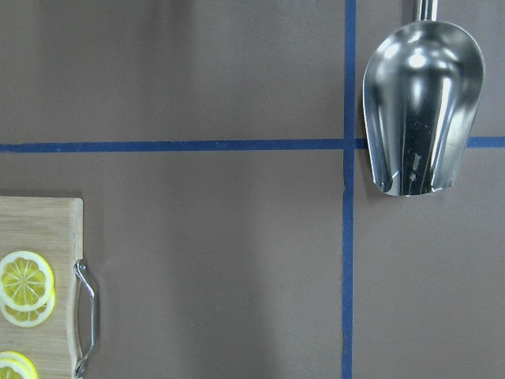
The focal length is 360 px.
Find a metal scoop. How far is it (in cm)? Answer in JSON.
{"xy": [423, 103], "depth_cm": 31.5}
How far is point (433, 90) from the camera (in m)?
0.312
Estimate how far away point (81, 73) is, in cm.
36.8
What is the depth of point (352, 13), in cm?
34.5
